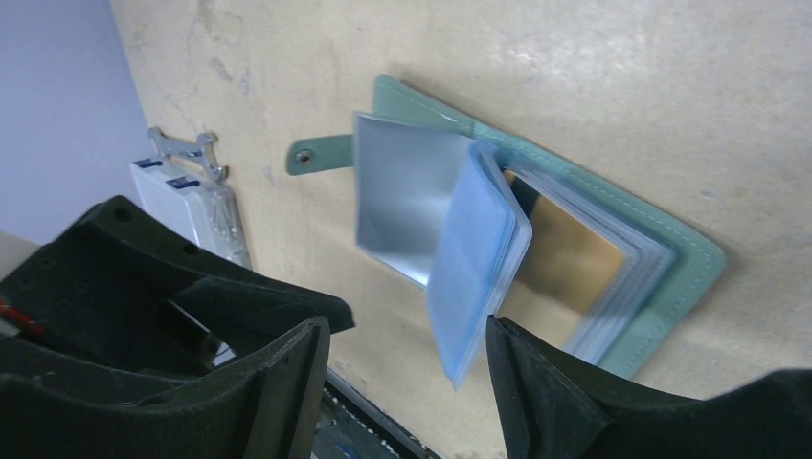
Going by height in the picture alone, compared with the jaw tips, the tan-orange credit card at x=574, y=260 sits higher.
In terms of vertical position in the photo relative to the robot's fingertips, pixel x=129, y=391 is further down.
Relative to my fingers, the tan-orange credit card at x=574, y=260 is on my right.
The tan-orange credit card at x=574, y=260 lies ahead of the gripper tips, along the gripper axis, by 22 mm.
